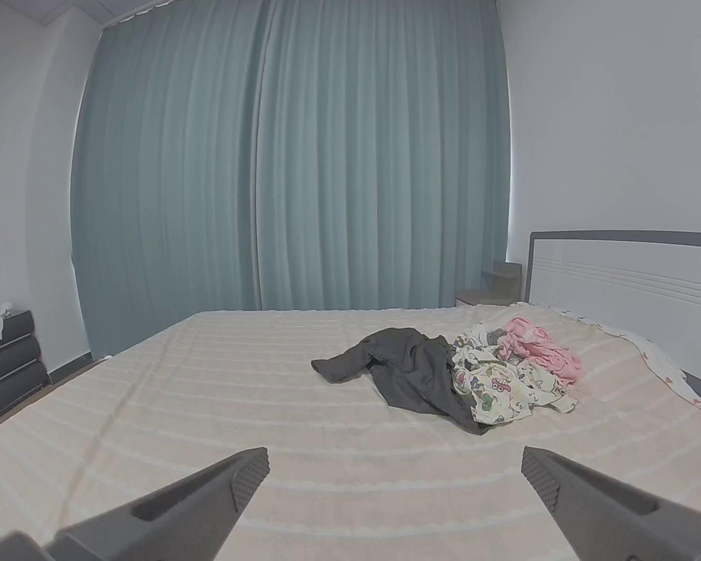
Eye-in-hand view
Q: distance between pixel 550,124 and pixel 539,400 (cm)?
About 153 cm, straight-line.
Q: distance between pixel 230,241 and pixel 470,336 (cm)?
About 154 cm, straight-line.
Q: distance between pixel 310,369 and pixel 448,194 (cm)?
About 147 cm, straight-line.
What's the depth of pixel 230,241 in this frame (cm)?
It's roughly 172 cm from the lens.
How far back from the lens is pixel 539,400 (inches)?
Roughly 19 in.
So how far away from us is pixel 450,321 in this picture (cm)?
It's roughly 117 cm from the lens.
